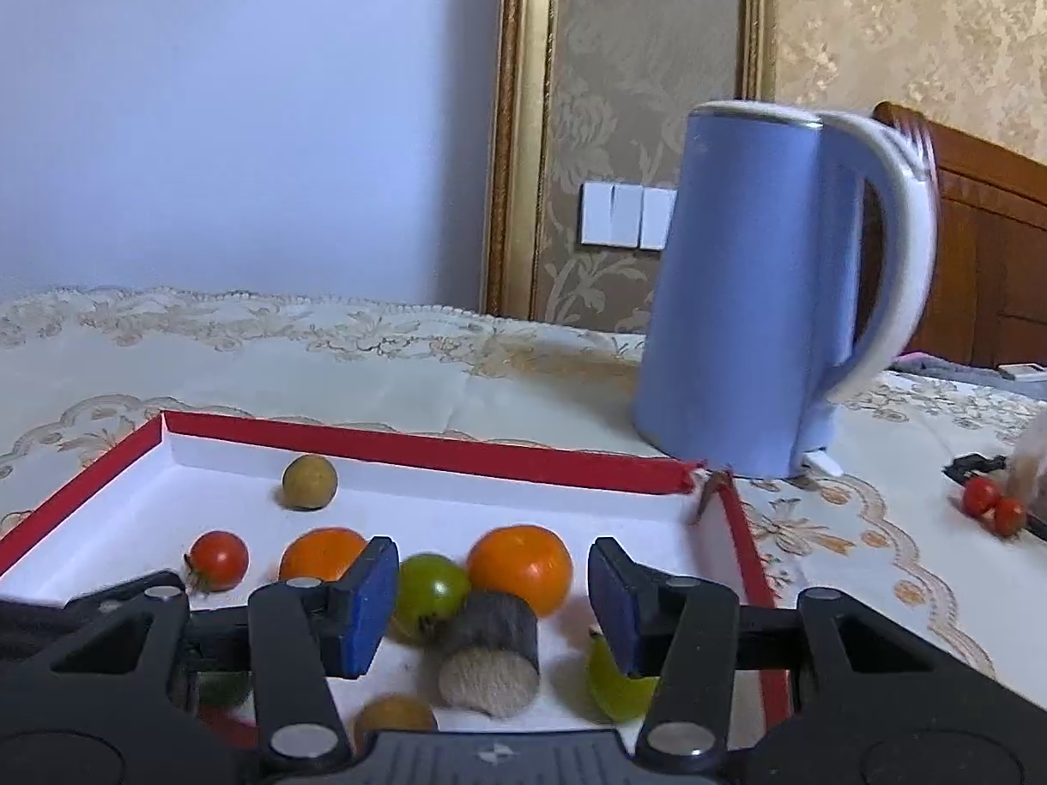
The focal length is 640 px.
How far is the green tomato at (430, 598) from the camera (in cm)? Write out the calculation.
True size ~ 3.5 cm
Edge pixels: (425, 643), (437, 554)
Size in the image = sqrt((437 - 425)**2 + (643 - 554)**2) = 90 px
Depth = focal length * true size / size in the image = 640 * 3.5 / 90 = 24.9 cm
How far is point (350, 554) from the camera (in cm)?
24.0
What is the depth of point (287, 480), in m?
0.318
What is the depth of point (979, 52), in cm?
82.1
